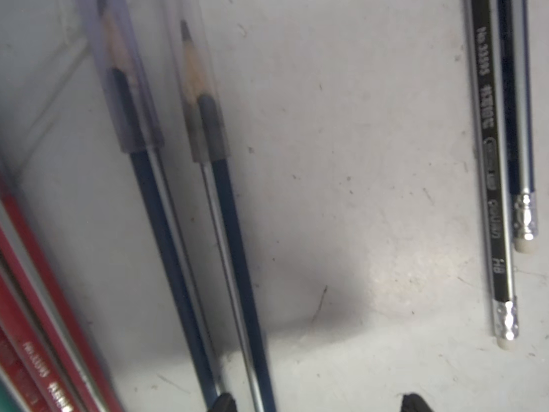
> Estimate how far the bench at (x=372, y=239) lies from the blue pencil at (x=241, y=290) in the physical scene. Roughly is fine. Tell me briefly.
roughly 4 centimeters
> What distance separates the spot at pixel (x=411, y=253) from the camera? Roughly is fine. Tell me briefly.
About 11 centimeters.
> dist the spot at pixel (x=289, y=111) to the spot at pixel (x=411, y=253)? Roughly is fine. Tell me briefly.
Best guess: 6 centimeters.
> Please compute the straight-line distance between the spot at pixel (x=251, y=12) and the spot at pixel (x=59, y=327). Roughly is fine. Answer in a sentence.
It's about 10 centimeters.
